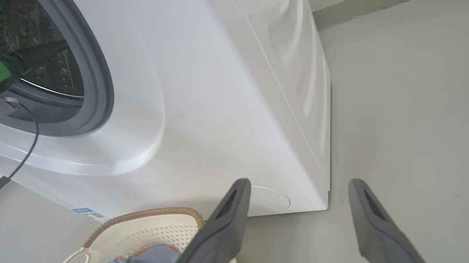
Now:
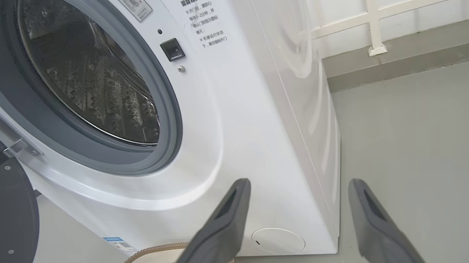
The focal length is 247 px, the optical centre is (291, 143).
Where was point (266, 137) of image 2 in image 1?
[214, 69]
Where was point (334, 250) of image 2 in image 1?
[323, 206]
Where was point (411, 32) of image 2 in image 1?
out of view
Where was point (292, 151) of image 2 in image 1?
[254, 87]
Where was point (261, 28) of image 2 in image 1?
out of view
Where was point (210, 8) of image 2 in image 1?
out of view
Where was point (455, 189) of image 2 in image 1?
[463, 129]
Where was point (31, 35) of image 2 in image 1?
out of view
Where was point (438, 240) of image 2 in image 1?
[443, 189]
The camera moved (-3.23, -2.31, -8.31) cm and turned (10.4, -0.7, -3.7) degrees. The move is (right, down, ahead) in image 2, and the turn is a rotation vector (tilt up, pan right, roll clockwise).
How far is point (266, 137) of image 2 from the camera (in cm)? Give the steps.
In image 1: (214, 69)
Lens distortion: small
Corrected for the turn = (214, 69) rotated by (-10.4, 0.7, 3.7) degrees = (223, 112)
Shift in x = 223 - 266 = -43 px
Pixels from centre = 223 - 291 = -68 px
Depth = (focal length · move right - pixels from centre · move ahead) / shift = (247 · (-3.23) - (-68) · (-8.31)) / (-43) = (-797.81 - 565.08) / (-43) = -1362.89 / (-43) = 31.7 cm
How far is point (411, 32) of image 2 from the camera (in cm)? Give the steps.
In image 1: out of view, so can't triangulate
Estimated depth ≈ 98.4 cm
